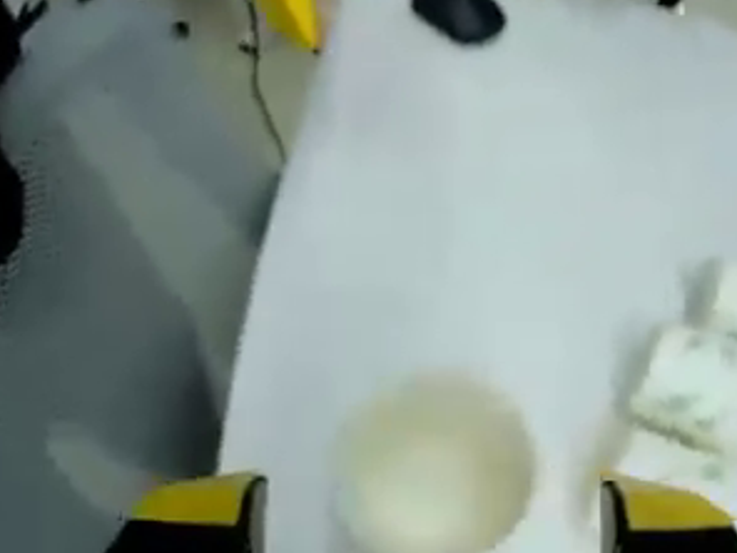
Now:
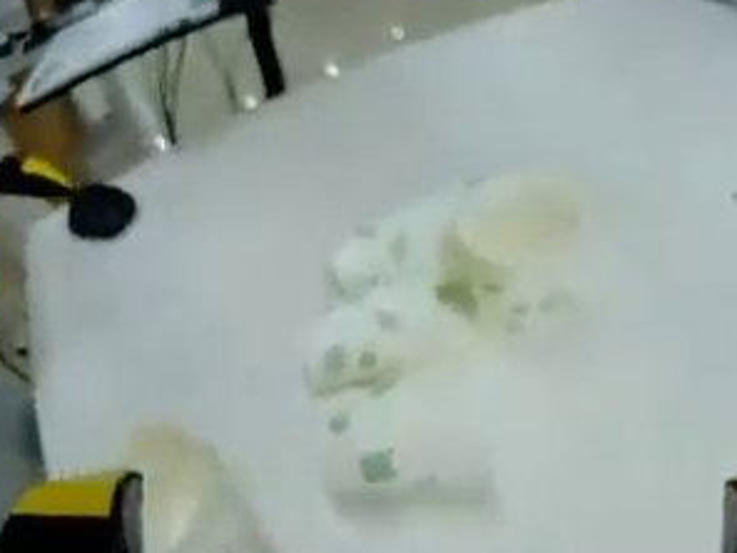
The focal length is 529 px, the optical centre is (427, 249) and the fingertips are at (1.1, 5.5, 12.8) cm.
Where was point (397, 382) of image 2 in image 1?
[725, 468]
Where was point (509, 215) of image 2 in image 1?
out of view
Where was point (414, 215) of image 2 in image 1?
out of view
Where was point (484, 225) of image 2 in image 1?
out of view
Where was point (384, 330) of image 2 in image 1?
out of view
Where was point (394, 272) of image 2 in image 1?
out of view
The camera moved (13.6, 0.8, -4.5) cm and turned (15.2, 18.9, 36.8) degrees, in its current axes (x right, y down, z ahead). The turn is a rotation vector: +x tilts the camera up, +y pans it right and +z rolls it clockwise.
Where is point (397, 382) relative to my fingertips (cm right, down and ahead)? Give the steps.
In image 1: (725, 468)
Lens distortion: too large to triangulate
Estimated depth ≈ 25.3 cm
Right of the camera ≈ -1.5 cm
Down from the camera ≈ 6.5 cm
Offset = (right, down, depth) - fingertips = (-1.5, 6.5, 25.3) - (1.1, 5.5, 12.8) = (-2.6, 1.0, 12.5) cm
Between the fingers? no
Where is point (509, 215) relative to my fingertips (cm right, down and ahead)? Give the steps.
In image 1: out of view, so can't triangulate
Estimated depth ≈ 30.4 cm
Right of the camera = (x - centre x) × depth / focal length = (509 - 427) × 30.4 / 529 = 4.7 cm
Down from the camera = (y - centre y) × depth / focal length = (215 - 249) × 30.4 / 529 = -2.0 cm
Offset = (right, down, depth) - fingertips = (4.7, -2.0, 30.4) - (1.1, 5.5, 12.8) = (3.6, -7.5, 17.6) cm
Between the fingers? no
